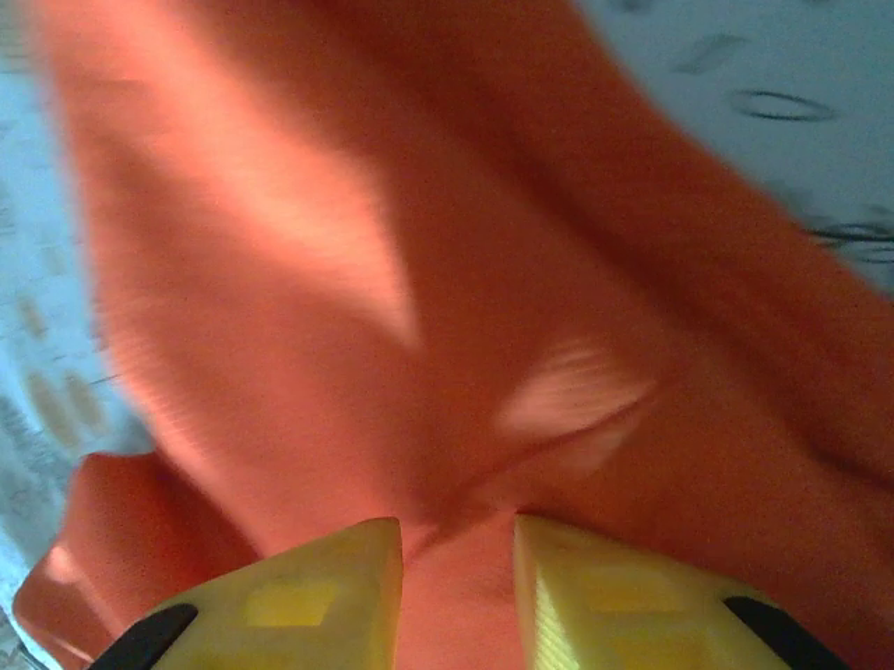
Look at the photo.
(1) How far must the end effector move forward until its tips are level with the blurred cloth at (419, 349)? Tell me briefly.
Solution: About 0.5 inches.
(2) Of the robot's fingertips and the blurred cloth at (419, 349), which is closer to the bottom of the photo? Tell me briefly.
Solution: The robot's fingertips are nearer the bottom of the photo than the blurred cloth at (419, 349).
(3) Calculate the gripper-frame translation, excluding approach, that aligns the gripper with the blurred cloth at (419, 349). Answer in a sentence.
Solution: Translate 0.3 inches left and 1.2 inches up.
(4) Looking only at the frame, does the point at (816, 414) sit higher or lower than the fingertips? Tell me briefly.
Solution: In the frame, the point at (816, 414) appears higher than the fingertips.
